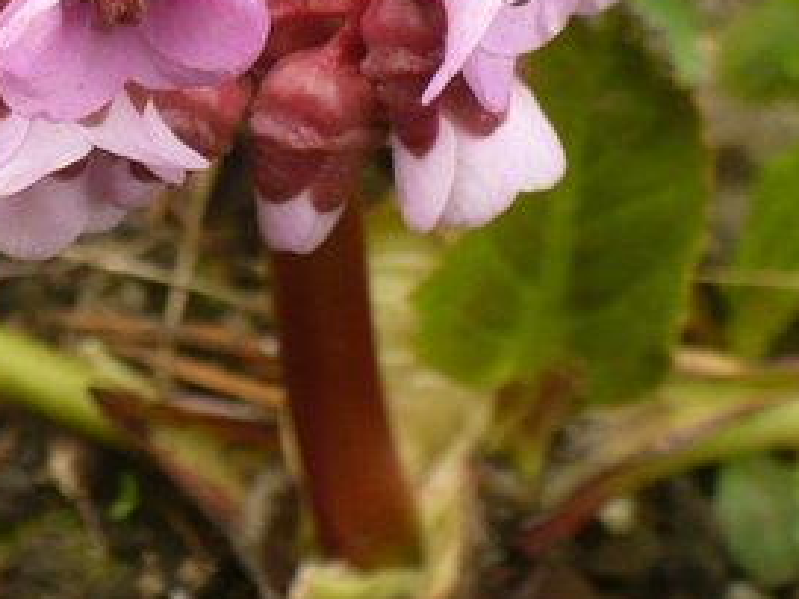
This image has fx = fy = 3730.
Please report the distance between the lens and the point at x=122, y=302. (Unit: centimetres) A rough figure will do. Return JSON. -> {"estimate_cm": 45}
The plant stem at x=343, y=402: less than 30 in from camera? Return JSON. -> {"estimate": true}
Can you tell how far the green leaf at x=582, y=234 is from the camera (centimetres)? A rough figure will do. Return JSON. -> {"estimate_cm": 41}
